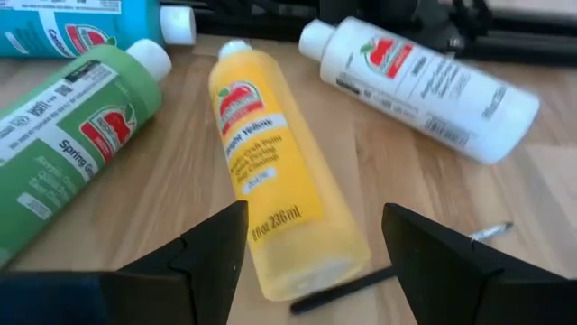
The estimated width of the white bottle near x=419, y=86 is 50 mm.
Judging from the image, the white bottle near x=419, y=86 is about 164 mm long.
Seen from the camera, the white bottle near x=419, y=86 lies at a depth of 187 mm.
